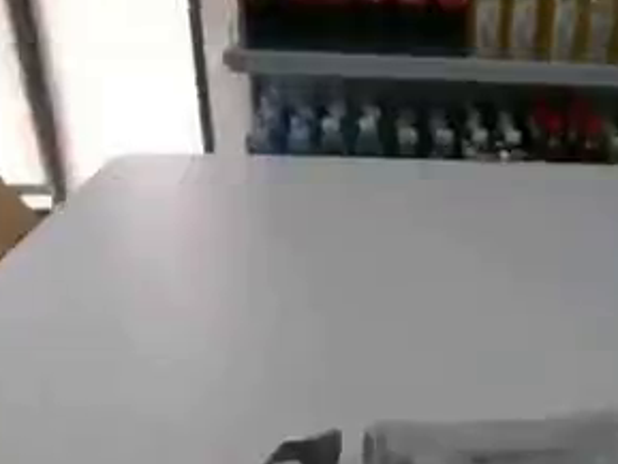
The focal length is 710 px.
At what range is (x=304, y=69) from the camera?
135.6cm

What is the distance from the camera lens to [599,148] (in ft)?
4.41

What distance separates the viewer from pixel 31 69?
2.08 metres

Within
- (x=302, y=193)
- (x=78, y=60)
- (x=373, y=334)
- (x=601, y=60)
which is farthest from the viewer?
(x=78, y=60)

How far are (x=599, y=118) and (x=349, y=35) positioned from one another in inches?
20.30

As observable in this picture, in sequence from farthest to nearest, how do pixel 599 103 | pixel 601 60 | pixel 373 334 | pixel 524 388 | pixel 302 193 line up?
pixel 599 103 → pixel 601 60 → pixel 302 193 → pixel 373 334 → pixel 524 388

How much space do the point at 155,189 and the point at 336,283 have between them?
0.21 metres

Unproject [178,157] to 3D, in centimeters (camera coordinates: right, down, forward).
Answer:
(-11.1, -6.5, 66.6)

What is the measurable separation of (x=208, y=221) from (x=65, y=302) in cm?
12.9

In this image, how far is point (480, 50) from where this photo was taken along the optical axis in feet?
4.34

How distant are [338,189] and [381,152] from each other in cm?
85.1

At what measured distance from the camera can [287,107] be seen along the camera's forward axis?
1.58 metres

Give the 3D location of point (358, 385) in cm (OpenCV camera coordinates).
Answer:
(2.5, 7.7, 35.3)

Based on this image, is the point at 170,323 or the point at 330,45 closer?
the point at 170,323

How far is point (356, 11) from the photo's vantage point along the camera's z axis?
4.394 feet

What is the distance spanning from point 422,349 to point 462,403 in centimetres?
4.9

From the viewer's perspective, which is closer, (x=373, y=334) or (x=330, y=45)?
(x=373, y=334)

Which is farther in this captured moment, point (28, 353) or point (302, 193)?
point (302, 193)

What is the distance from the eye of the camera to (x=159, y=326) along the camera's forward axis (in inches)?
16.38

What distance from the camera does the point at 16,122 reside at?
7.188 ft

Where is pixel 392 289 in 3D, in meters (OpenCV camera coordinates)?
(0.053, 0.036, 0.437)

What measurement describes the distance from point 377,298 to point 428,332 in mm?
48

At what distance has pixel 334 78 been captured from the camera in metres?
1.58
